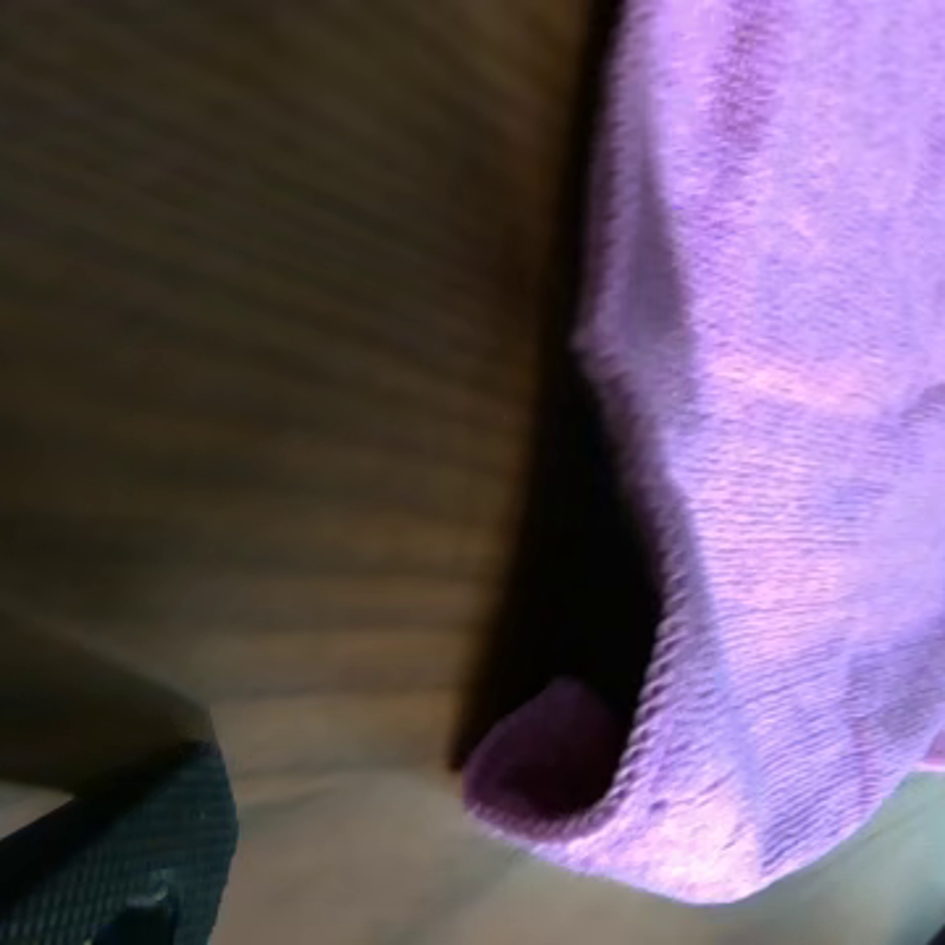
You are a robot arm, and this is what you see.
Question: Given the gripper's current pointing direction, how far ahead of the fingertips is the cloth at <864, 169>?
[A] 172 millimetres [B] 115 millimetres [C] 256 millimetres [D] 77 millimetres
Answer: B

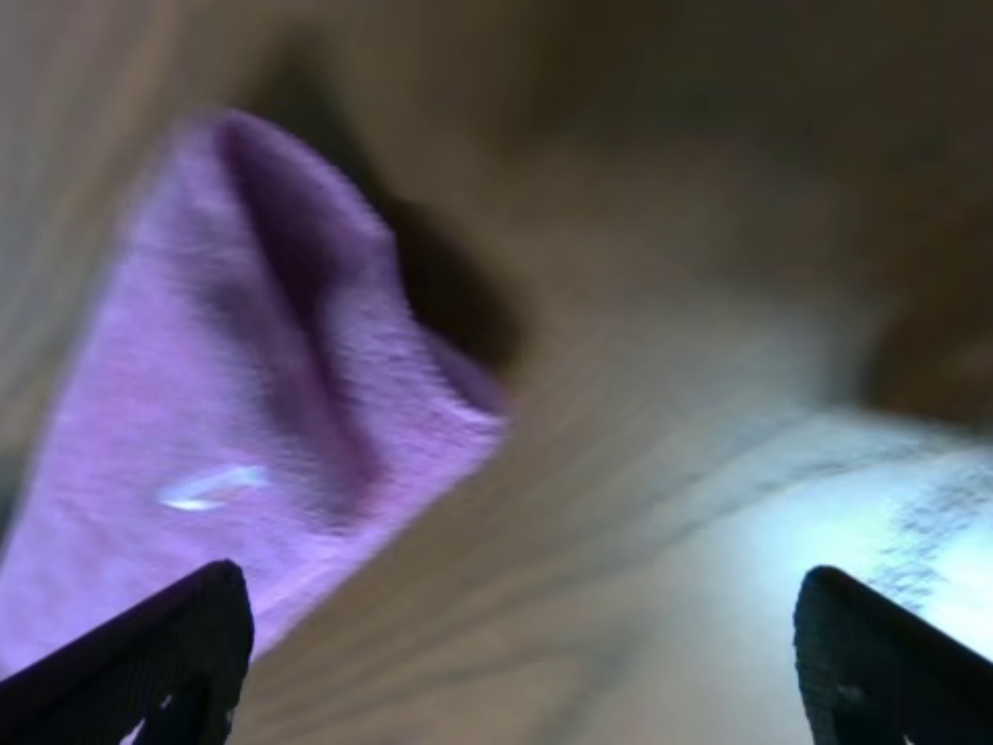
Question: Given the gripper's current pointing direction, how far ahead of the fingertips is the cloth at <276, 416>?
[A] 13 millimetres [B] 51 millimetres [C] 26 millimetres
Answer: B

